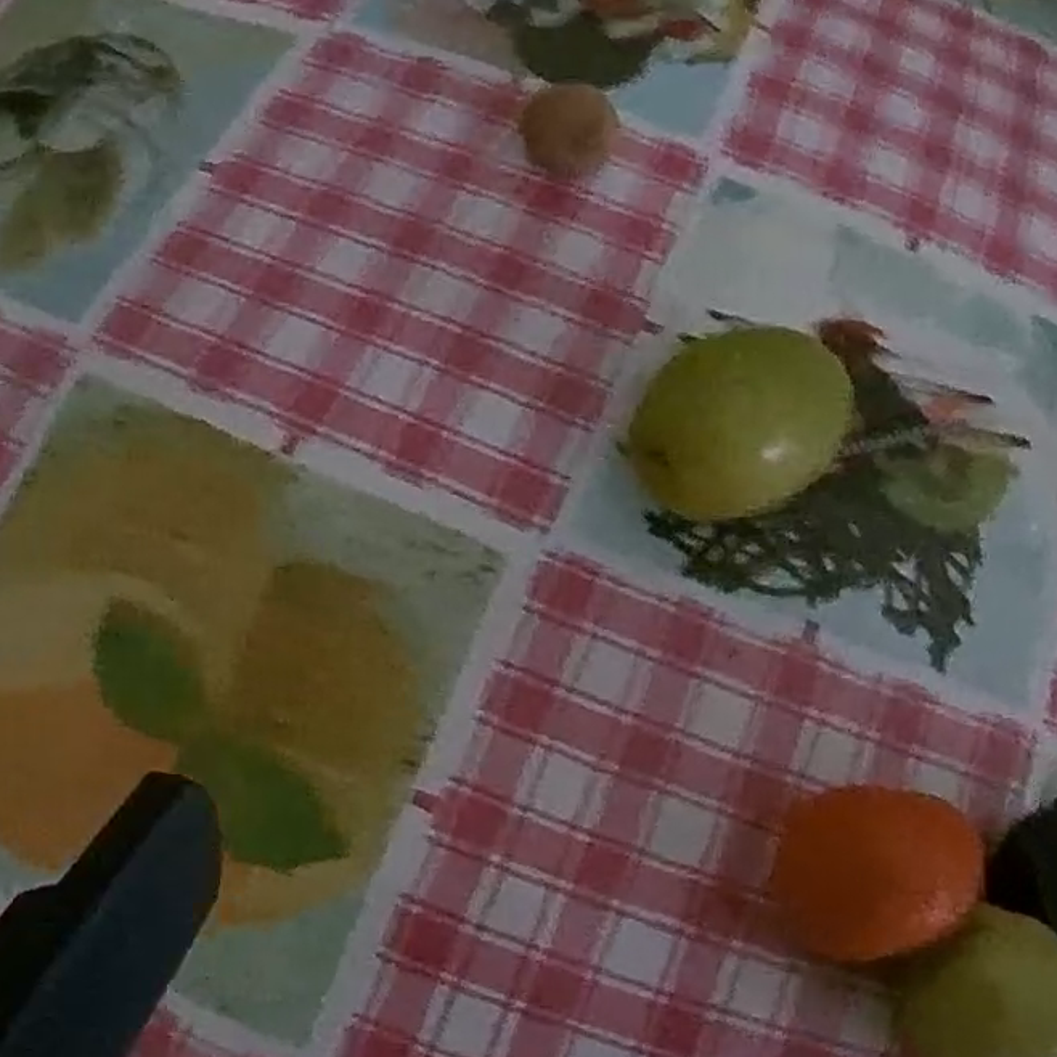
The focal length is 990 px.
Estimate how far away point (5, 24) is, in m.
0.253
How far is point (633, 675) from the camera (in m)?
0.206
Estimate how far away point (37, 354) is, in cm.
21.1
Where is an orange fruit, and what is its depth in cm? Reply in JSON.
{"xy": [876, 873], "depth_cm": 16.3}
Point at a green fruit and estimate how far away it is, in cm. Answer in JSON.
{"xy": [742, 423], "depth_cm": 19.6}
